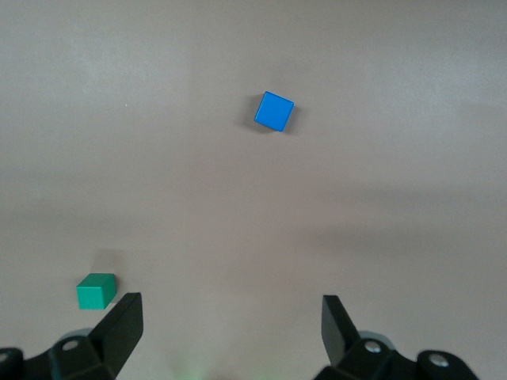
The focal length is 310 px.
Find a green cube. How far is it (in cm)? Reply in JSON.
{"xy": [96, 289], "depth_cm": 56.4}
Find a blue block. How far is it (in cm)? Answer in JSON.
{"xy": [273, 112], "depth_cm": 48.6}
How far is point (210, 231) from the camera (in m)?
0.587
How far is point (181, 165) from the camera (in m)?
0.555
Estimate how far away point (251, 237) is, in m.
0.591
